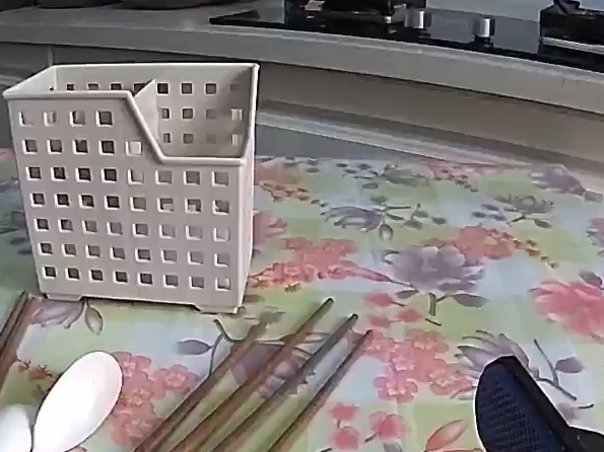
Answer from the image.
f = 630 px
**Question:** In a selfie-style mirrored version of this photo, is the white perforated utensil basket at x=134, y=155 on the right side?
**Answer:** Yes.

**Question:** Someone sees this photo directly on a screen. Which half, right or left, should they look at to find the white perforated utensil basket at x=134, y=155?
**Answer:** Left.

